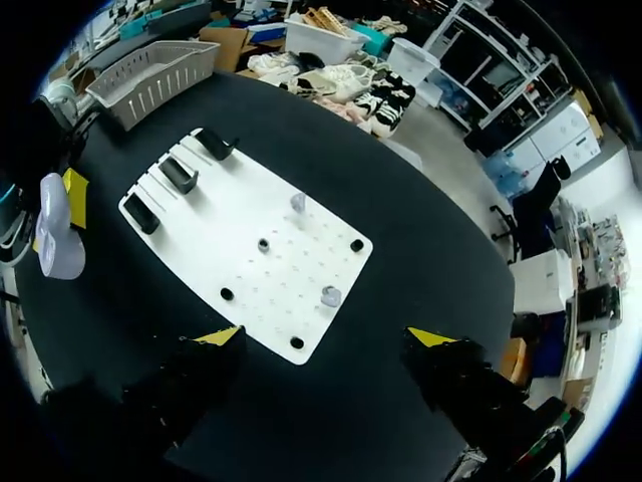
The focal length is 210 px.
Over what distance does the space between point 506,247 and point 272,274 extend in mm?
2421

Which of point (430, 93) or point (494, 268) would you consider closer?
point (494, 268)

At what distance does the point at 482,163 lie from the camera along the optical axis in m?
2.014

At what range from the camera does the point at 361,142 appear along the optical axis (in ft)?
1.010

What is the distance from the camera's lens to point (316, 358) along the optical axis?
198 mm

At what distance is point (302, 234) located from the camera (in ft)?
0.738

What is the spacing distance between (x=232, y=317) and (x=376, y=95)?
888 mm

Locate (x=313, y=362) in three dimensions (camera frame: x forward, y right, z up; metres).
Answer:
(0.197, -0.012, -0.113)

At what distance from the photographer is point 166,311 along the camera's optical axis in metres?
0.168

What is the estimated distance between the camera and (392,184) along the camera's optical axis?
0.974 feet

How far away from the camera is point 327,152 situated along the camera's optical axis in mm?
280

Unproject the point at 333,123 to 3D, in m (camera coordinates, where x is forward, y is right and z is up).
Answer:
(0.306, 0.013, 0.215)

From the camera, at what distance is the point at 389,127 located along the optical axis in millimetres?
660

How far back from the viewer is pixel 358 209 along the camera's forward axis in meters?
0.264

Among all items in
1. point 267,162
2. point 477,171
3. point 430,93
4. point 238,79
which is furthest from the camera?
point 477,171

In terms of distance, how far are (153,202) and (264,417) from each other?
0.270 m

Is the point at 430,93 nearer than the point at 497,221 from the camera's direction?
Yes

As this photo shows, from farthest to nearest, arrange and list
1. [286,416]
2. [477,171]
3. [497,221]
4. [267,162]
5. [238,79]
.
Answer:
1. [477,171]
2. [497,221]
3. [238,79]
4. [267,162]
5. [286,416]

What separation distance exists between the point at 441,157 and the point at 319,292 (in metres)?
2.097

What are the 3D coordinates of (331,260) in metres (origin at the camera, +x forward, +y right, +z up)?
(0.226, 0.006, -0.009)

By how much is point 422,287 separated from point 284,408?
224mm

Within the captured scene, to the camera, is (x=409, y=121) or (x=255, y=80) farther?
(x=409, y=121)

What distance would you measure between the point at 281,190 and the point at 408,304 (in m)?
0.207
